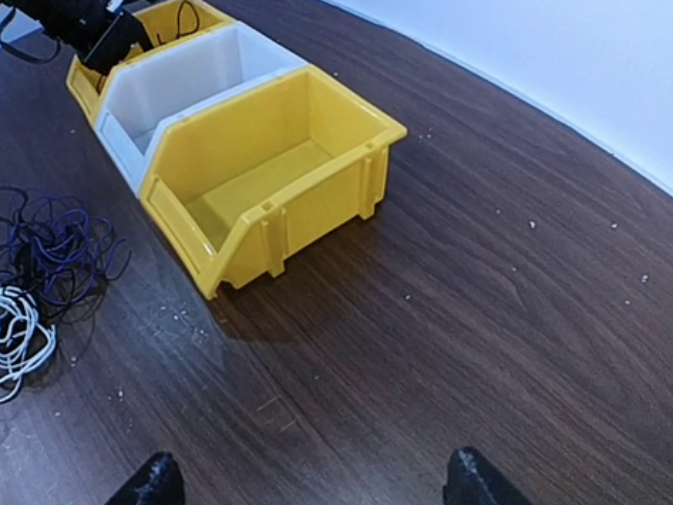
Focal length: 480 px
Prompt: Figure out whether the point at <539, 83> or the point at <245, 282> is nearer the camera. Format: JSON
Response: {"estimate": "point at <245, 282>"}

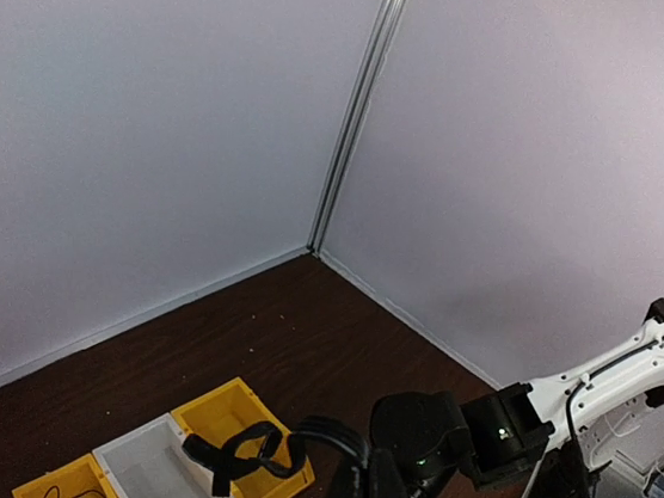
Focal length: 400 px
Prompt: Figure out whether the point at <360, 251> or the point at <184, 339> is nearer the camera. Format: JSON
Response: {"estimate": "point at <184, 339>"}

